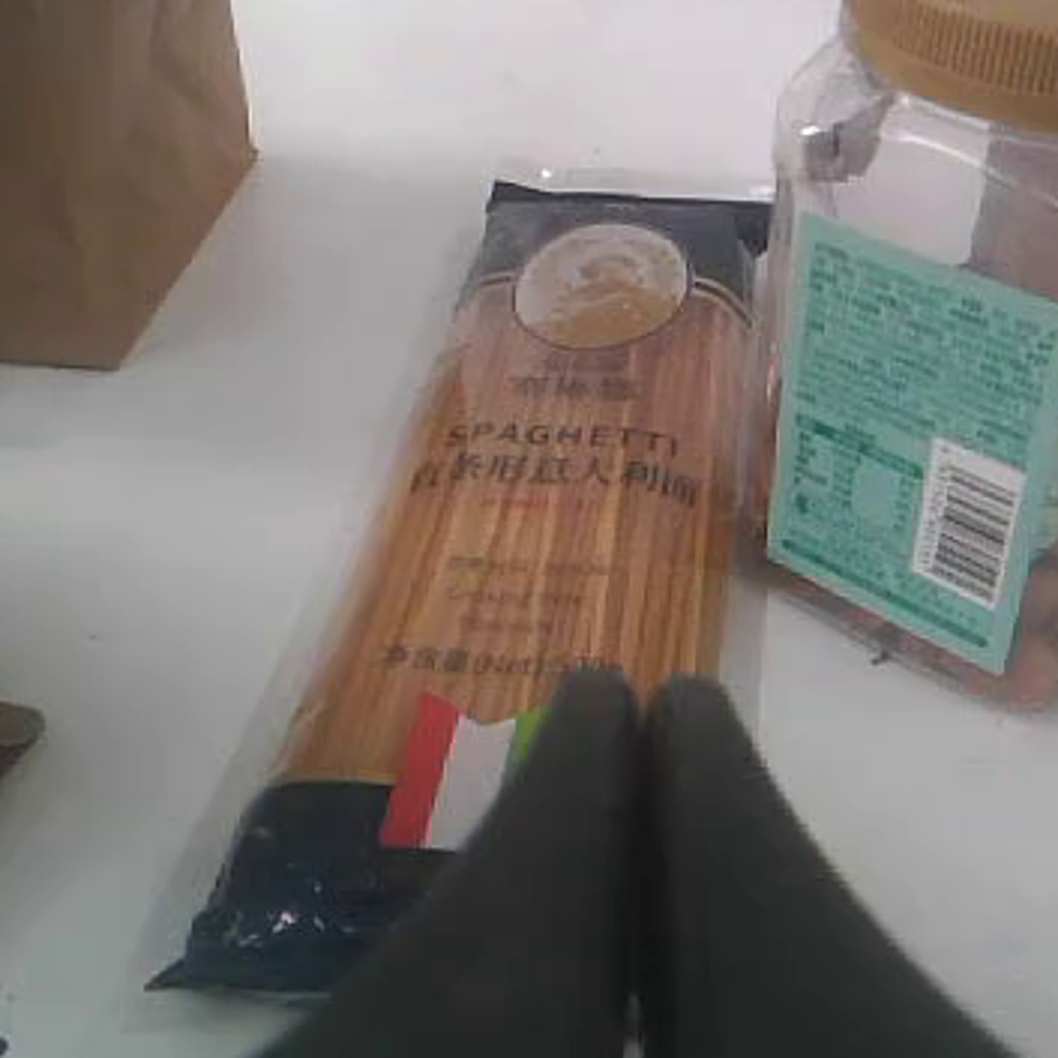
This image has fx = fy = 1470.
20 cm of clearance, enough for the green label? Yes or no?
yes

